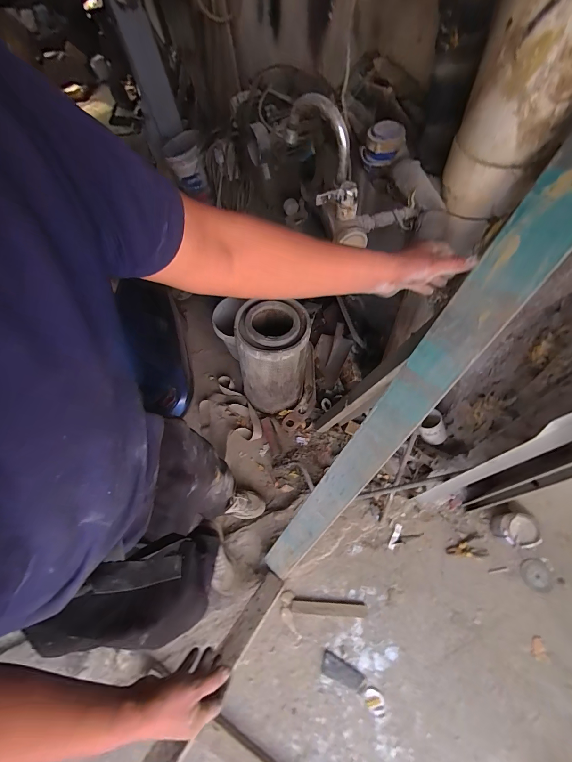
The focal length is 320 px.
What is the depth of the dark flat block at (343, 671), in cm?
104.5
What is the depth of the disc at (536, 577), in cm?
111.9
